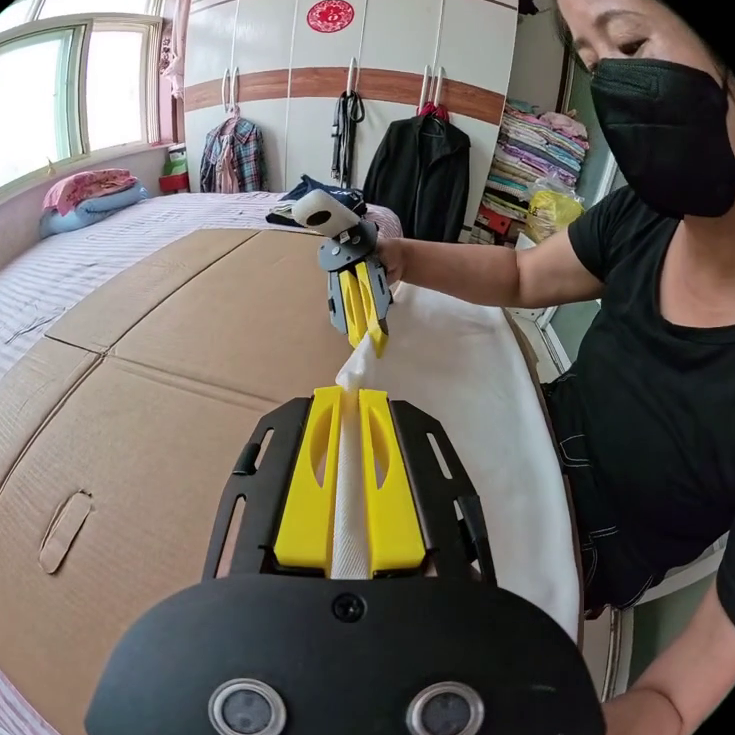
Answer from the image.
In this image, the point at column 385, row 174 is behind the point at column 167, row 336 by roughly 170.7 cm.
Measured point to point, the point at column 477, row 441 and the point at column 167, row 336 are 64.1 cm apart.
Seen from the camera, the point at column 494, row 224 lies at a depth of 264.1 cm.
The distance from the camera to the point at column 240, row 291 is 67.8 cm.
